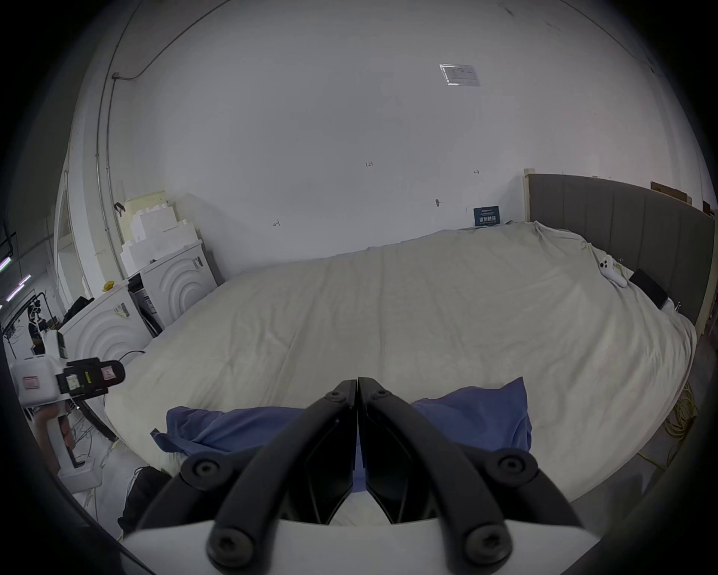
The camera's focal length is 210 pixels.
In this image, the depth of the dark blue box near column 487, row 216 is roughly 109.8 cm.
